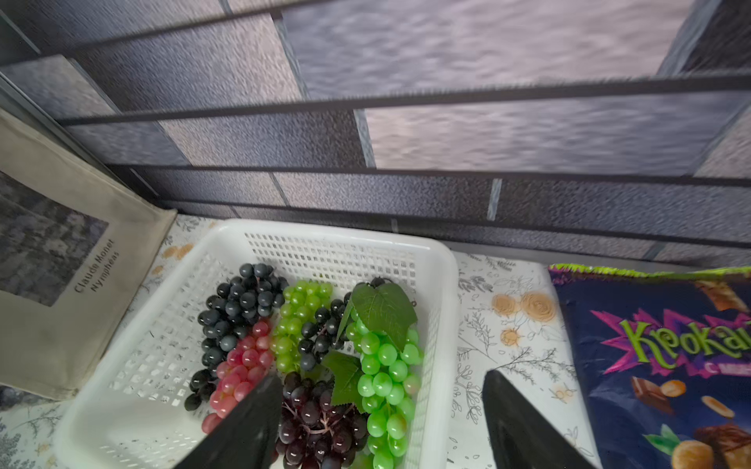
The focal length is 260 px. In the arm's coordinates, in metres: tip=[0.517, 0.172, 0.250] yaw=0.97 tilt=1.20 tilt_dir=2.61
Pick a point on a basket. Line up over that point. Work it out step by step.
Basket: pixel (345, 240)
Where the gripper would land: (415, 441)
Error right in the picture ~ -0.068 m
Error up in the picture ~ 0.186 m
Picture right, in the arm's axes = (cos(yaw), sin(yaw)) = (cos(0.97), sin(0.97)) = (0.565, 0.825)
Picture up, in the arm's axes = (-sin(yaw), cos(yaw)) = (-0.825, 0.565)
Move = error right * picture right + error up * picture up = -0.068 * (0.565, 0.825) + 0.186 * (-0.825, 0.565) = (-0.192, 0.049) m
Target = tip + move = (0.517, 0.172) + (-0.192, 0.049) = (0.325, 0.221) m
Length of the move = sqrt((-0.192)**2 + 0.049**2) = 0.198 m
Lined up before moving (within 0.02 m)? 0.198 >= 0.02, so no
